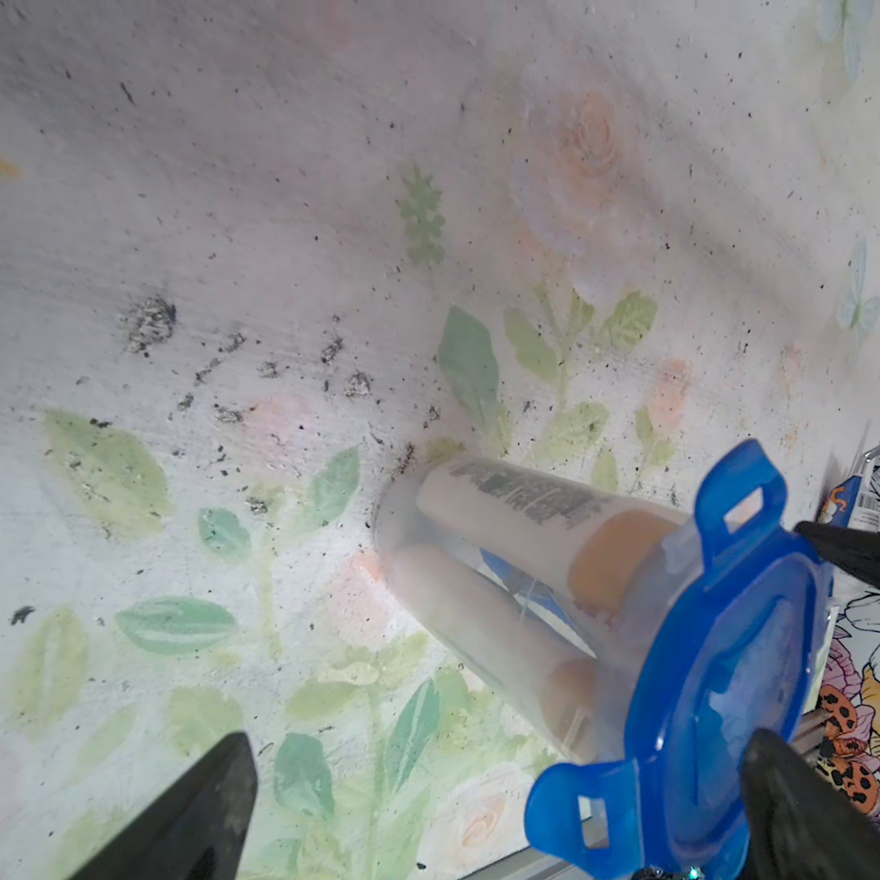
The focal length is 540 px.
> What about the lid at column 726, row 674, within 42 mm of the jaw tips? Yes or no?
no
